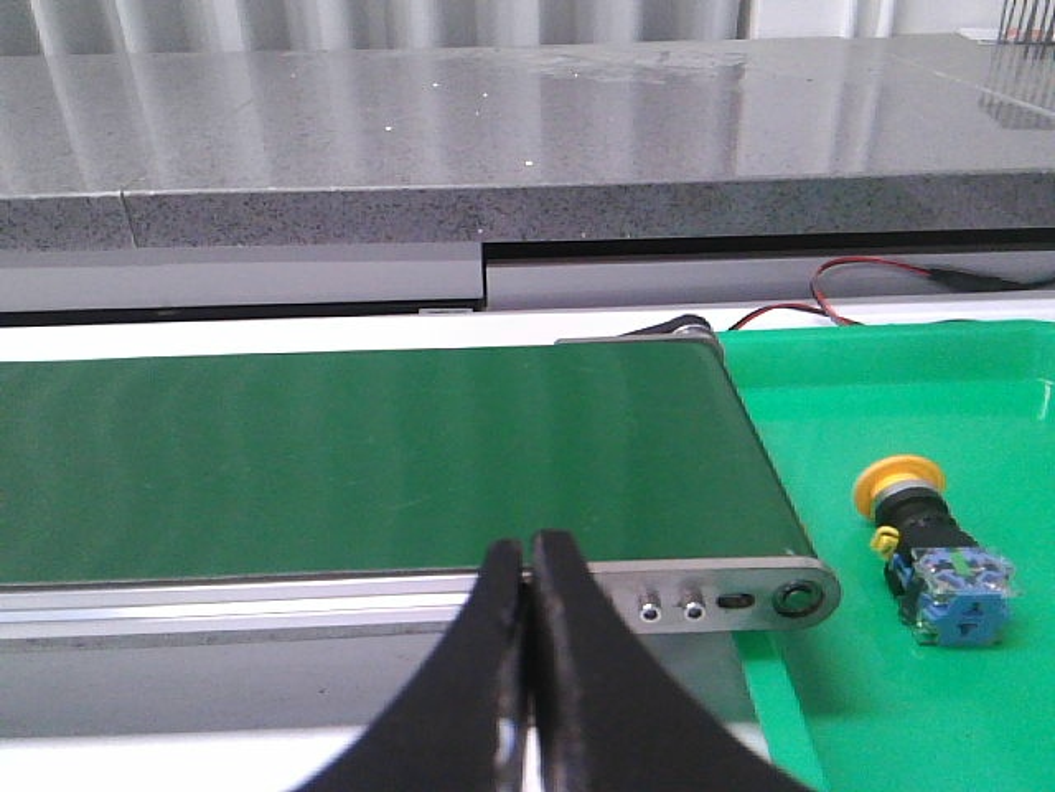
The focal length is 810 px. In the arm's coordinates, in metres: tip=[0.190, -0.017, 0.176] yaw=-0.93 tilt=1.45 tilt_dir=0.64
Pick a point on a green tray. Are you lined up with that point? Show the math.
Green tray: at (892, 713)
Going straight down, the gripper lands: below the picture
Offset right in the picture ≈ 0.118 m
Offset up in the picture ≈ 0.108 m
Picture right, in the arm's axes = (cos(yaw), sin(yaw)) = (cos(-0.93), sin(-0.93)) = (0.598, -0.802)
Picture up, in the arm's axes = (-sin(yaw), cos(yaw)) = (0.802, 0.598)
Move = offset right × picture right + offset up × picture up = 0.118 × (0.598, -0.802) + 0.108 × (0.802, 0.598) = (0.157, -0.030) m
New position = tip + move = (0.190, -0.017) + (0.157, -0.030) = (0.347, -0.047) m
Length of the move = √(0.157² + (-0.030)²) = 0.160 m
Lined up (within 0.02 m)? 0.160 ≥ 0.02, so no
